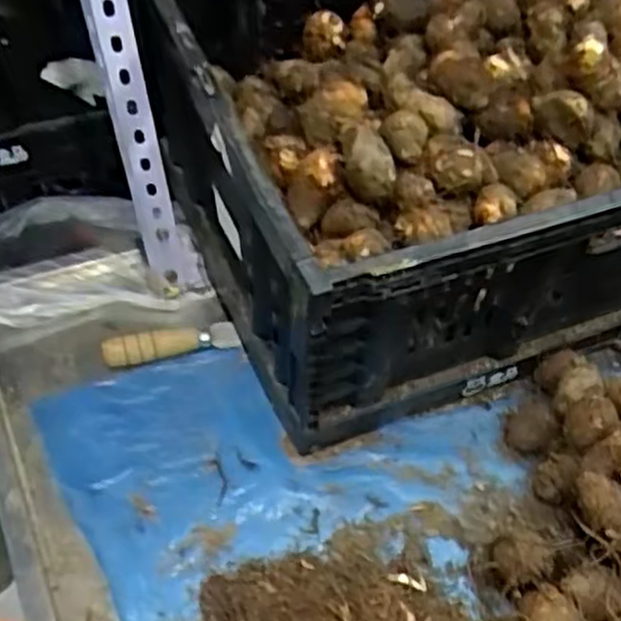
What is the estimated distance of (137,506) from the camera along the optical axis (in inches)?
24.40

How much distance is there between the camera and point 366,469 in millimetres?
640

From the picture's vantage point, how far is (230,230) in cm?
72.9

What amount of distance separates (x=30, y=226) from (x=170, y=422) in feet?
1.555

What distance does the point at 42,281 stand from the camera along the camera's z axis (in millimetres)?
801

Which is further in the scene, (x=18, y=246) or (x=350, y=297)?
(x=18, y=246)

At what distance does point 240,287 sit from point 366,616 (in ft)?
1.075

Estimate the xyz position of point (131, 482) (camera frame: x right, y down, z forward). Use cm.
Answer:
(-15.1, 14.9, 63.7)

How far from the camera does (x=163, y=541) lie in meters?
0.597

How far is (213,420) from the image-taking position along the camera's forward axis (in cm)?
69.1

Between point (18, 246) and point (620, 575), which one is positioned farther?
point (18, 246)

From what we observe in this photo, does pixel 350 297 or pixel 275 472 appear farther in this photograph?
pixel 275 472

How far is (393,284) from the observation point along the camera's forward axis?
1.646 feet

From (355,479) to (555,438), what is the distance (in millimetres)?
173

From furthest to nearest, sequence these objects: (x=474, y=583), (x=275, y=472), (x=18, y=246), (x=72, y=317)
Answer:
(x=18, y=246) → (x=72, y=317) → (x=275, y=472) → (x=474, y=583)

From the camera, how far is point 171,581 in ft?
1.889

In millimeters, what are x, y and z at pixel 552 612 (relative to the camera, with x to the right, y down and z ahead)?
(166, 206, 469)

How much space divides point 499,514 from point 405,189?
27.6 cm

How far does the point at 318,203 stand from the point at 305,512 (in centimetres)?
25.5

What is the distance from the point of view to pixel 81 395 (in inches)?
27.59

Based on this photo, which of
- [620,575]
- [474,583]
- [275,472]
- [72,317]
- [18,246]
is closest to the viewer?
[620,575]

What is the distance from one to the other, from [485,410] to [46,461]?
394 mm

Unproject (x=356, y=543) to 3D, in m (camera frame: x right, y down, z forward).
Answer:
(0.038, 0.193, 0.591)
